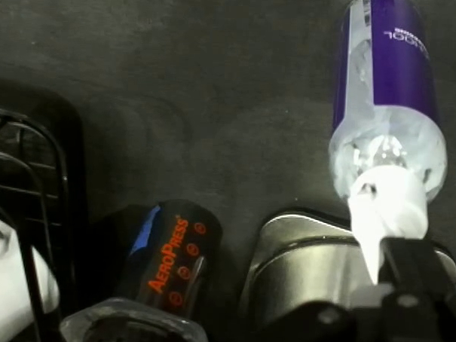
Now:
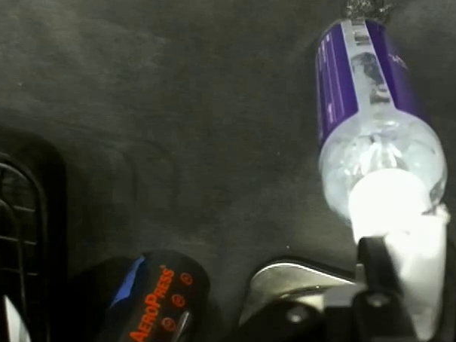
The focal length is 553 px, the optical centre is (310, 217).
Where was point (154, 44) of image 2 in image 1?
[163, 4]
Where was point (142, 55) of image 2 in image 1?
[151, 15]
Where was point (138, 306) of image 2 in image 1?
[155, 256]
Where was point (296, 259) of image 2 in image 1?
[304, 210]
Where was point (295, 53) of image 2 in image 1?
[303, 14]
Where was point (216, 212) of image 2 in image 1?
[227, 166]
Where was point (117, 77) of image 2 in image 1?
[128, 37]
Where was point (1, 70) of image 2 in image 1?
[14, 29]
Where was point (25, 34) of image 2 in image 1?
out of view
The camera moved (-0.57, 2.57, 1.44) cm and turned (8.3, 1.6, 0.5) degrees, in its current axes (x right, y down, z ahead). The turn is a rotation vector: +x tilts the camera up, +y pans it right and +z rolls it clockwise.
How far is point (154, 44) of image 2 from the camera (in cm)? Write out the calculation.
Match in image 1: (163, 4)
Lens distortion: small
Without the rotation = (163, 4) rotated by (-8.3, -1.6, -0.5) degrees = (152, 92)
Disparity in y = 92 - 44 = 48 px
Pixels from centre = 92 - 217 = -125 px
Depth = (focal length * move down - pixels from centre * move ahead) / disparity = (553 * 2.57 - (-125) * 1.44) / 48 = (1421.21 - (-180)) / 48 = 1601.21 / 48 = 33.4 cm
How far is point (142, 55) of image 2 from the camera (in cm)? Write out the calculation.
Match in image 1: (151, 15)
Lens distortion: small
Without the rotation = (151, 15) rotated by (-8.3, -1.6, -0.5) degrees = (140, 102)
Disparity in y = 102 - 55 = 47 px
Pixels from centre = 102 - 217 = -115 px
Depth = (focal length * move down - pixels from centre * move ahead) / disparity = (553 * 2.57 - (-115) * 1.44) / 47 = (1421.21 - (-165.6)) / 47 = 1586.81 / 47 = 33.8 cm
